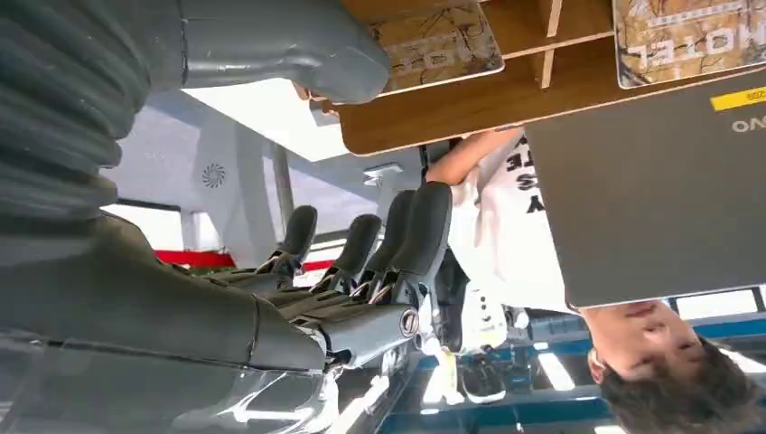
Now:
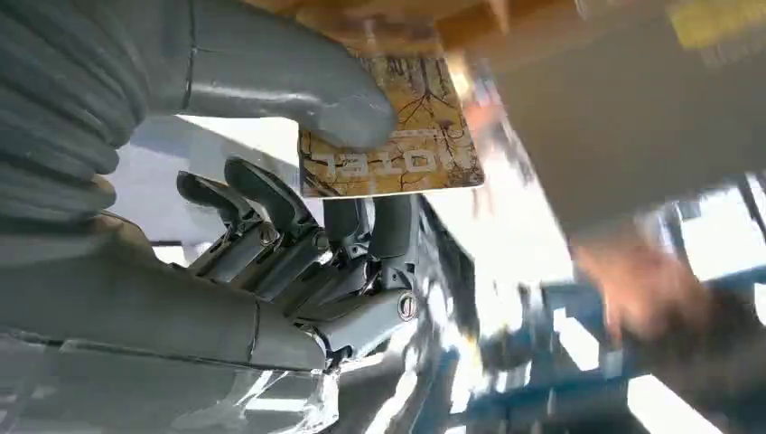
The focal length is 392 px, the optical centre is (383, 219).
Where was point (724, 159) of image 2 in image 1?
[747, 256]
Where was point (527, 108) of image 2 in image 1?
[556, 164]
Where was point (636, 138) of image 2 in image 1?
[660, 216]
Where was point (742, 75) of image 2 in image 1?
out of view
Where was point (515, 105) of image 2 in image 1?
[544, 158]
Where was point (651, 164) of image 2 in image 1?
[672, 245]
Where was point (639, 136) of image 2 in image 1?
[665, 214]
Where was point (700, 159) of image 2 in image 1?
[722, 251]
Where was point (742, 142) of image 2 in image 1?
out of view
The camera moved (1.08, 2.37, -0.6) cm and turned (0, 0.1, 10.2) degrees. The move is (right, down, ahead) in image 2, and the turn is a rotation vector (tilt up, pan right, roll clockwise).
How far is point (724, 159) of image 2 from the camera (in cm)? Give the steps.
Same point in image 1: (747, 256)
Lens distortion: small
Corrected for the turn = (747, 256) rotated by (0, -0.1, -10.2) degrees = (747, 191)
Shift in y = 191 − 159 = 32 px
Pixels from centre = 191 − 219 = -28 px
Depth = (focal length × move down − pixels from centre × move ahead) ÷ shift = (392 × 2.37 − (-28) × (-0.6)) ÷ 32 = (929.04 − 16.8) ÷ 32 = 912.24 ÷ 32 = 28.5 cm
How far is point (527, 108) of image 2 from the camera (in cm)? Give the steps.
Same point in image 1: (556, 164)
Lens distortion: small
Corrected for the turn = (556, 164) rotated by (0, -0.1, -10.2) degrees = (543, 134)
Shift in y = 134 − 108 = 26 px
Pixels from centre = 134 − 219 = -85 px
Depth = (focal length × move down − pixels from centre × move ahead) ÷ shift = (392 × 2.37 − (-85) × (-0.6)) ÷ 26 = (929.04 − 51) ÷ 26 = 878.04 ÷ 26 = 33.8 cm
